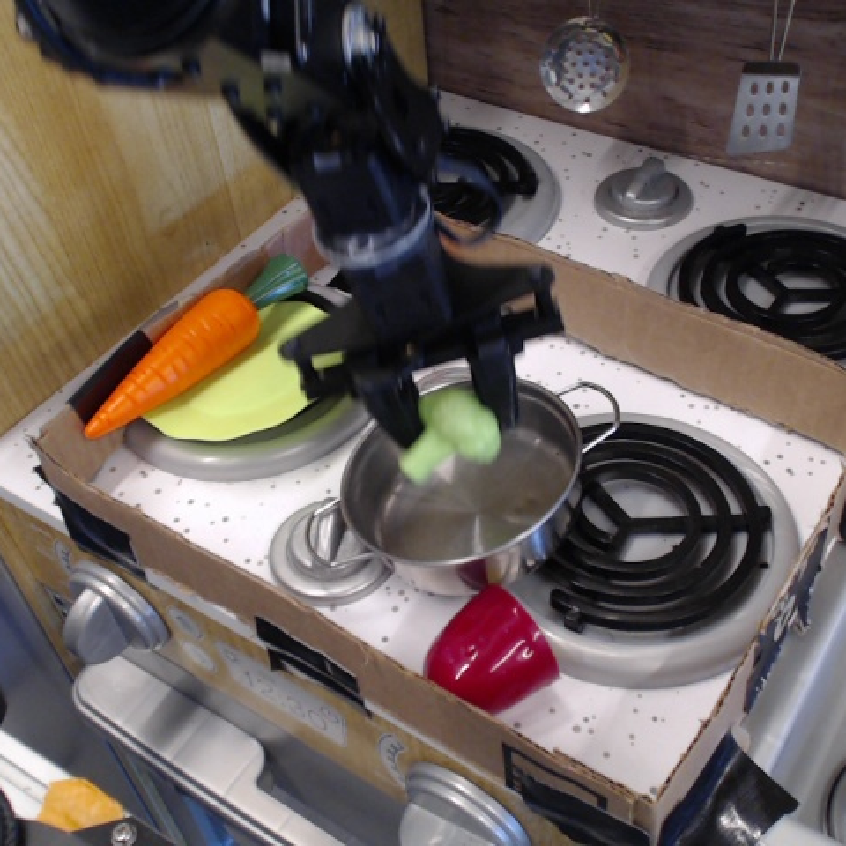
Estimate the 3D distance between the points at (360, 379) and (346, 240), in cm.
6.3
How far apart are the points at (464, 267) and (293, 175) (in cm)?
7.8
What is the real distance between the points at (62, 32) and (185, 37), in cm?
2.7
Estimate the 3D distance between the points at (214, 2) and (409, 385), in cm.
22.2
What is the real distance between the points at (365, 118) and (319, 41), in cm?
5.9
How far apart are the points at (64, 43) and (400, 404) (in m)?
0.20
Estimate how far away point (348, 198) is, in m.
0.33
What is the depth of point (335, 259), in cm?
34.0
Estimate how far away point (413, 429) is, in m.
0.41
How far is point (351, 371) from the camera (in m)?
0.39
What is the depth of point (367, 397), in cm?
39.3
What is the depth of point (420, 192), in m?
0.35
